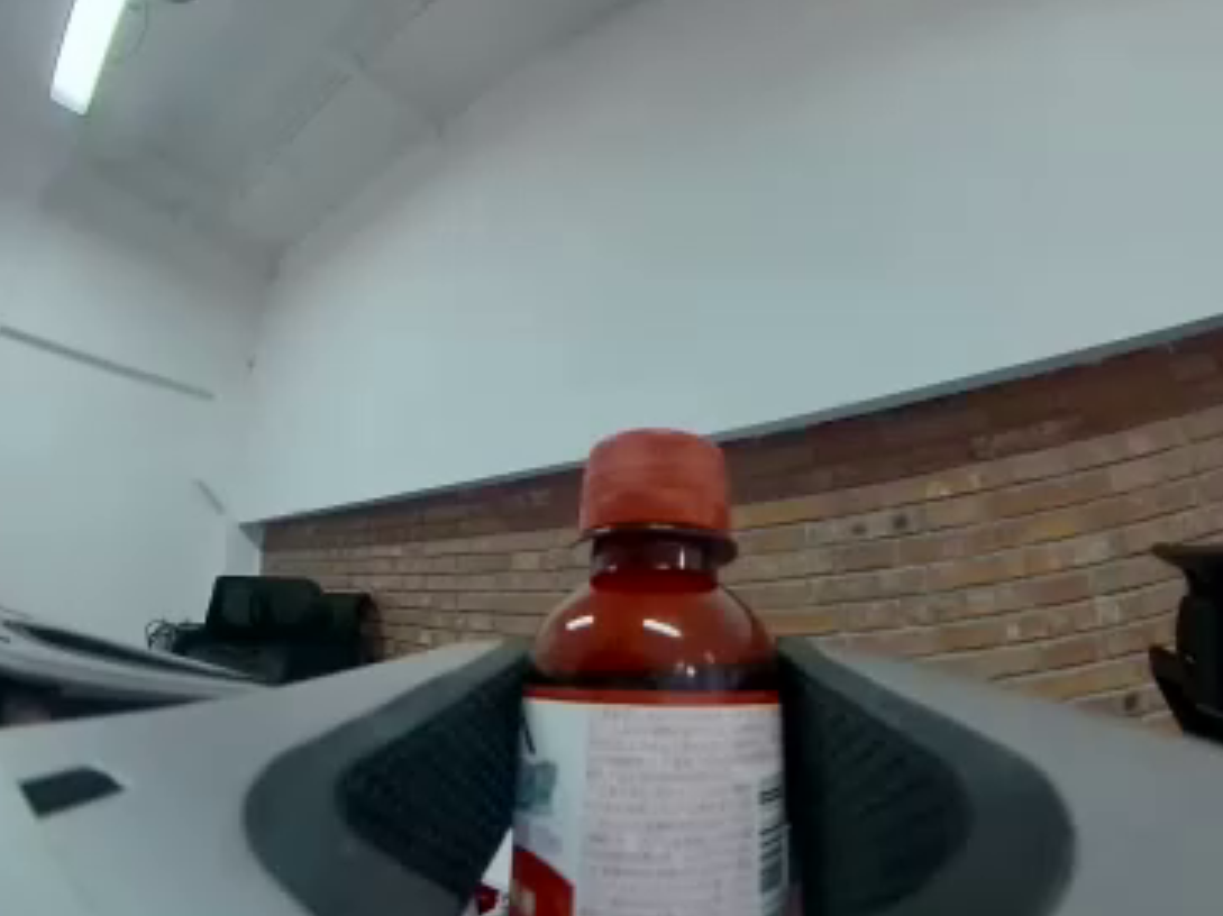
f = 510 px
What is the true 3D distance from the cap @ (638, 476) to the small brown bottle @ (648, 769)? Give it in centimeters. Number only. 5.6
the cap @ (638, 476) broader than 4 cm no
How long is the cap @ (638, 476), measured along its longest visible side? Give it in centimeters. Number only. 3.0
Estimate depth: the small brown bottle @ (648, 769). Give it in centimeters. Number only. 7.8
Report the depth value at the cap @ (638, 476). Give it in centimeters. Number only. 10.4
